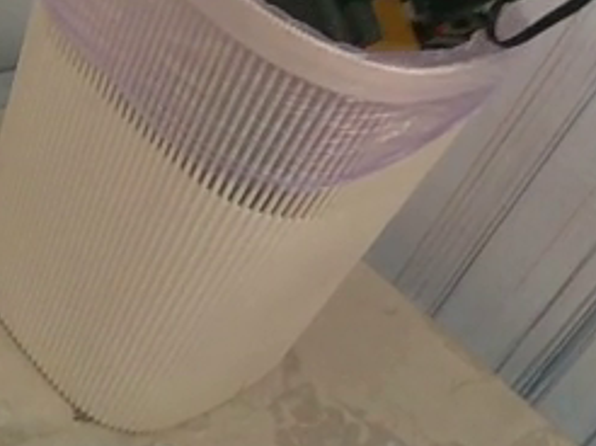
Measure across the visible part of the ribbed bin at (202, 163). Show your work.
Physical size ≈ 22.9 cm
Opposite edges: (37, 6), (359, 256)
Apparent size = sqrt((359 - 37)^2 + (256 - 6)^2) = 408 px
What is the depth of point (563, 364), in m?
0.813
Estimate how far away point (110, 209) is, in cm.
50.2
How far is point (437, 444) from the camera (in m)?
0.680
